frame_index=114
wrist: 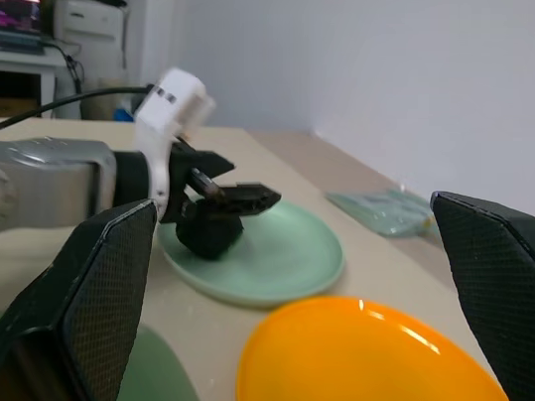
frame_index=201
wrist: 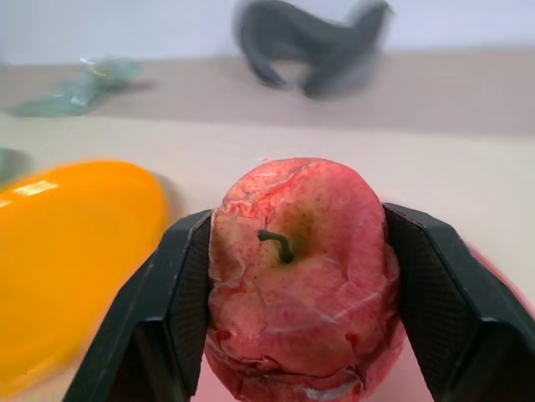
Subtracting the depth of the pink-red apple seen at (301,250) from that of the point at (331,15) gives twelve inches.
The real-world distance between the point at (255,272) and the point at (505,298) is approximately two inches.
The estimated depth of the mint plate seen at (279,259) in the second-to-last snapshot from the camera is sixteen inches.
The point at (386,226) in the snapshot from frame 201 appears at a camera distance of three inches.
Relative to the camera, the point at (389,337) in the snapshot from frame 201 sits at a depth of three inches.
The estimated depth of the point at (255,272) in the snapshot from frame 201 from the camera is three inches.
